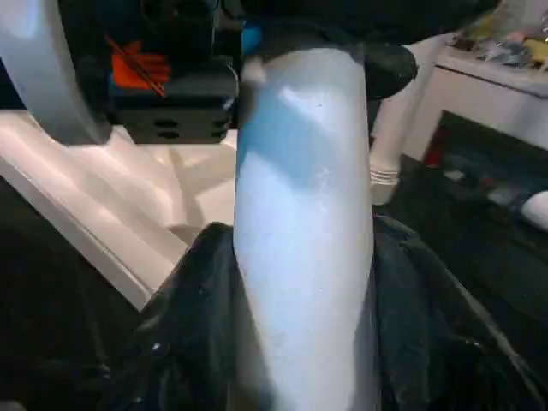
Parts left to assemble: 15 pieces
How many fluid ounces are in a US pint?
A US pint contains 16 US fluid ounces.
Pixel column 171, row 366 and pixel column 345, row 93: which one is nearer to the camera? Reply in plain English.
Pixel column 171, row 366.
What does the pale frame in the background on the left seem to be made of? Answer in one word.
Plastic
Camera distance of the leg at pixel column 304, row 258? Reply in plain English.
It's 79 millimetres away.
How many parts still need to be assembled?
There are 15 pieces left to assemble.
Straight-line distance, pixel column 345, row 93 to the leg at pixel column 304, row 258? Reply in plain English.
45 millimetres or so.
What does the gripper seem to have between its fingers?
A smooth white cylindrical piece
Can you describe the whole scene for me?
A smooth, pale cylindrical piece stands upright in the middle of the view, with dark gripper parts on either side. Behind it are pale structural pieces, dark equipment with an orange hand-shaped warning label, and a dark floor. A white surface with assorted clutter is visible at the upper right.
